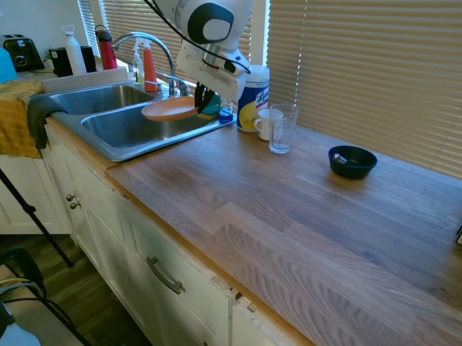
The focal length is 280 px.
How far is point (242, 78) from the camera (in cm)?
70.6
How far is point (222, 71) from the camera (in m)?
0.700
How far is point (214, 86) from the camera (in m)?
0.745
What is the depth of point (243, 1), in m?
0.596
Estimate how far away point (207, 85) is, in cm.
75.5
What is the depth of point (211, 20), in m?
0.561
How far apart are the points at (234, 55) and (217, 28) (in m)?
0.109
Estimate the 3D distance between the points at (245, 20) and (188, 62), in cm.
19.2
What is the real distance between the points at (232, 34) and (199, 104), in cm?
22.9
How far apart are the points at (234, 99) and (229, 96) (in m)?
0.017
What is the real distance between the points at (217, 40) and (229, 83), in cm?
13.1
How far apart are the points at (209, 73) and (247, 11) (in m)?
0.174
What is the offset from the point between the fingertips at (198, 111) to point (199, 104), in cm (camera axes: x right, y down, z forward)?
0.4, -1.4, -2.1
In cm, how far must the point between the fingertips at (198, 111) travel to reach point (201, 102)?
4.0
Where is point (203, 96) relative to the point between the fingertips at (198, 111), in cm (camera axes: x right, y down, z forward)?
2.0, -3.1, -4.9
